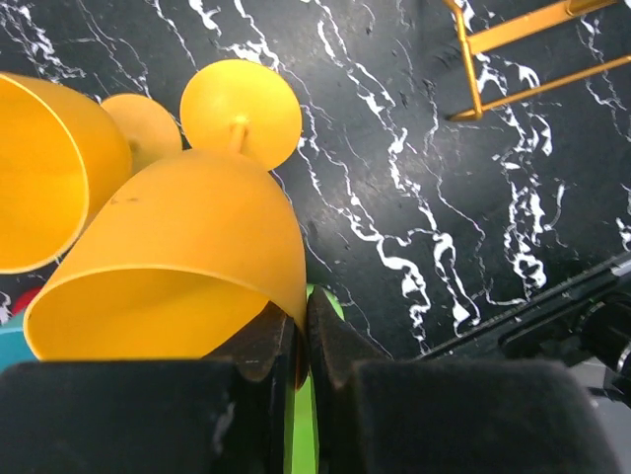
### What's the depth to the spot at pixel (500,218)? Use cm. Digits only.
34

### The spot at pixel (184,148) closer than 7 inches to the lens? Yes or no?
No

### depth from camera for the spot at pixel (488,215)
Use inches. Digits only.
13

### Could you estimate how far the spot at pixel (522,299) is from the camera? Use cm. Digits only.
37

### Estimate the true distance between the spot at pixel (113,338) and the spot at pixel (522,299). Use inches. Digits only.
14

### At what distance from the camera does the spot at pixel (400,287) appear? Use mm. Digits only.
361

